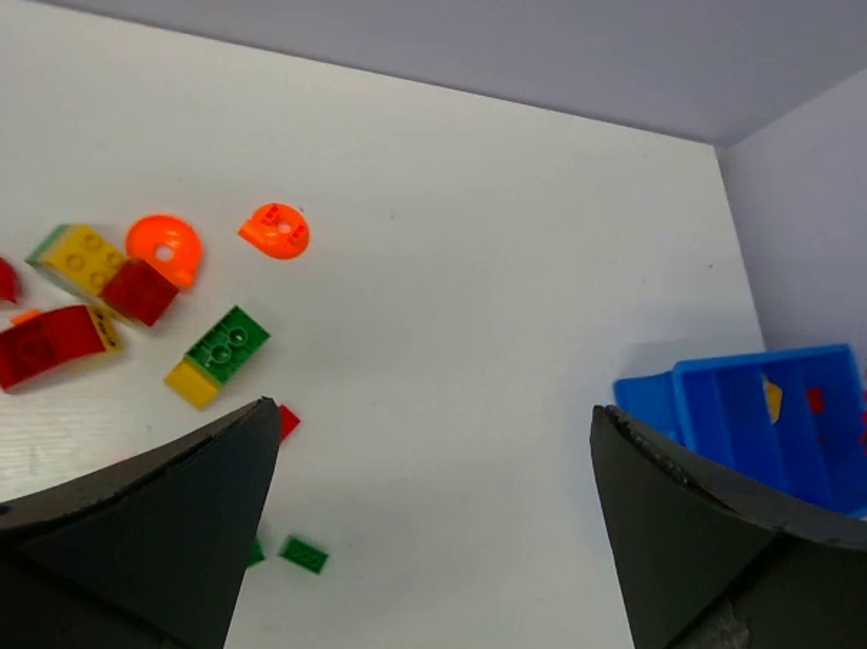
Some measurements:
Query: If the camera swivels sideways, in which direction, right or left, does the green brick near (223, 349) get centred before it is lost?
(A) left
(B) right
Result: A
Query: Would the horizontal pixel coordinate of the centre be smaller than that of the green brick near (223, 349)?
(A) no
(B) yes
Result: A
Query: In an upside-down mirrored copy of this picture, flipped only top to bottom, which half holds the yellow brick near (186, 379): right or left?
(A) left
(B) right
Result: A
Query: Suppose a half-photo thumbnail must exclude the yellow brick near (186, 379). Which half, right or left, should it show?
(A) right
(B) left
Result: A
